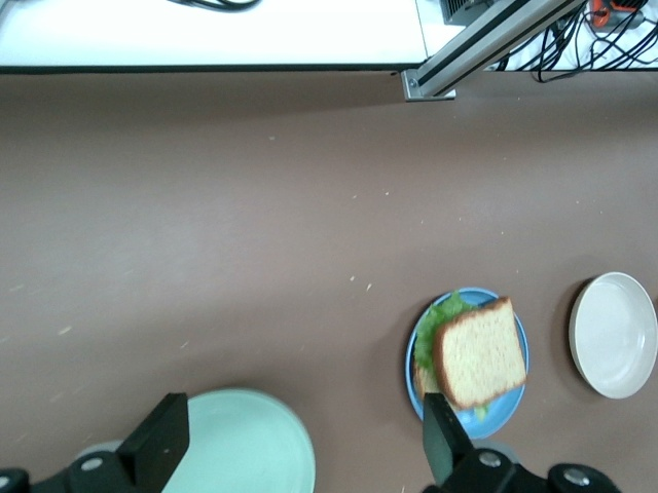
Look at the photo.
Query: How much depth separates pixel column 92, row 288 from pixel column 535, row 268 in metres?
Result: 0.221 m
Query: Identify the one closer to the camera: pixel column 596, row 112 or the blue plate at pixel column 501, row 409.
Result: The blue plate at pixel column 501, row 409
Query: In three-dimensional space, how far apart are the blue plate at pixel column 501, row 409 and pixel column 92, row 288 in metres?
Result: 0.527 m
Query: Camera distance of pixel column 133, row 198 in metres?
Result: 0.412 m
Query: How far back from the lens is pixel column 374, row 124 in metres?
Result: 0.525 m
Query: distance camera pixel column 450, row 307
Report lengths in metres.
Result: 0.514 m
